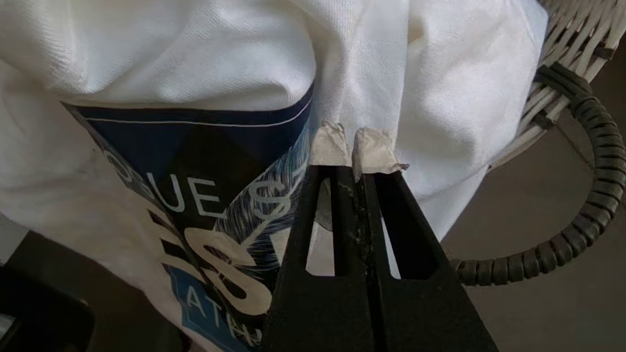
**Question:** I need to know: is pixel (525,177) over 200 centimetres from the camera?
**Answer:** No.

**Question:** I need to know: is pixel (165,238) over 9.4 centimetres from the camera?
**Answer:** Yes.

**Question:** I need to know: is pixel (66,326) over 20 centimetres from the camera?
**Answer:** Yes.

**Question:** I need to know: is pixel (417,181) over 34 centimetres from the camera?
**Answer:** No.

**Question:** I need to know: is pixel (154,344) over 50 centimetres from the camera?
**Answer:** No.

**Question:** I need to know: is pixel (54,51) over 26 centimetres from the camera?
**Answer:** No.

